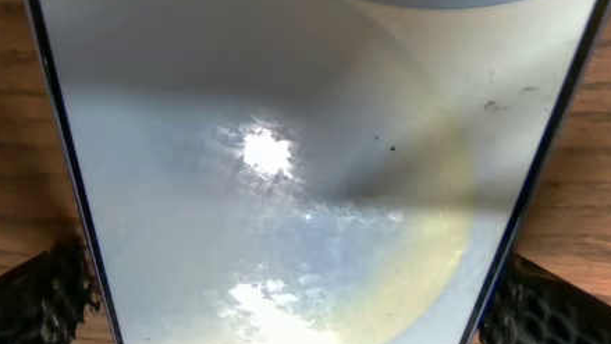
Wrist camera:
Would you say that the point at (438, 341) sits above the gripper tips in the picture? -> no
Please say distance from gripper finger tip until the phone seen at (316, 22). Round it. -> approximately 0.06 meters
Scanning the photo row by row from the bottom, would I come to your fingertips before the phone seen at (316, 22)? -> yes
